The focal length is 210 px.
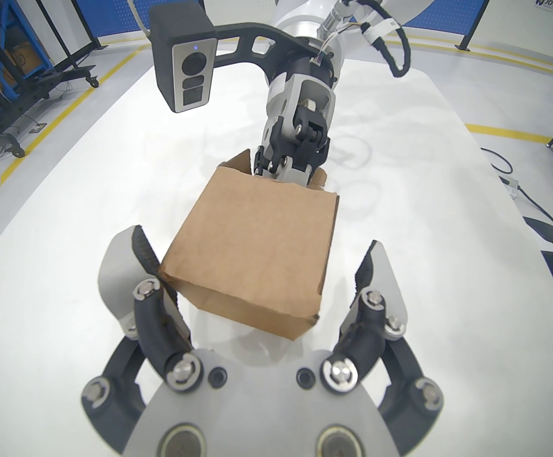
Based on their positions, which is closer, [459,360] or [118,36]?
[459,360]

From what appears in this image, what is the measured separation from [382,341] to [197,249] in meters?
0.09

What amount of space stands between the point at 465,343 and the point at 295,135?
207mm

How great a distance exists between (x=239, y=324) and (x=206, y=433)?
0.11 m

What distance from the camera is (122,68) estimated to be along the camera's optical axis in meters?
2.02

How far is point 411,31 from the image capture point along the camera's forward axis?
2.24 meters

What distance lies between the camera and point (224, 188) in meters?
0.12

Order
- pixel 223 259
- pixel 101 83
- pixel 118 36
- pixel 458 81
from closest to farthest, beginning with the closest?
1. pixel 223 259
2. pixel 458 81
3. pixel 101 83
4. pixel 118 36

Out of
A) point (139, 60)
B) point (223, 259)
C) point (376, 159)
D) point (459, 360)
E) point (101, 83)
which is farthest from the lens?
point (139, 60)

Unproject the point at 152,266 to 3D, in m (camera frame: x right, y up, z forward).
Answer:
(-0.051, -0.016, 0.093)

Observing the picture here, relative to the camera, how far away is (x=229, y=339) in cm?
15.3

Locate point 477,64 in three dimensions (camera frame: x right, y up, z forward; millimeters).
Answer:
(2192, 1723, 1849)

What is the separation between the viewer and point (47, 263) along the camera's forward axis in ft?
0.61

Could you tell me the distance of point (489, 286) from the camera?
0.17 meters

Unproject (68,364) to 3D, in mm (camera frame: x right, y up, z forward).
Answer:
(-147, -99, 141)

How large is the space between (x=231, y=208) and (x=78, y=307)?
0.17 meters

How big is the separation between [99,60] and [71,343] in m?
3.45

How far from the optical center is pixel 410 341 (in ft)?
0.50

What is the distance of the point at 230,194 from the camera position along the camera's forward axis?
0.394 ft

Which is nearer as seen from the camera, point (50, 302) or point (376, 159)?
point (50, 302)

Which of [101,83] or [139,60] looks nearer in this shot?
[101,83]

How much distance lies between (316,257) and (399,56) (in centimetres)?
290.2

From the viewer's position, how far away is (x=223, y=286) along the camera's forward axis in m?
0.09
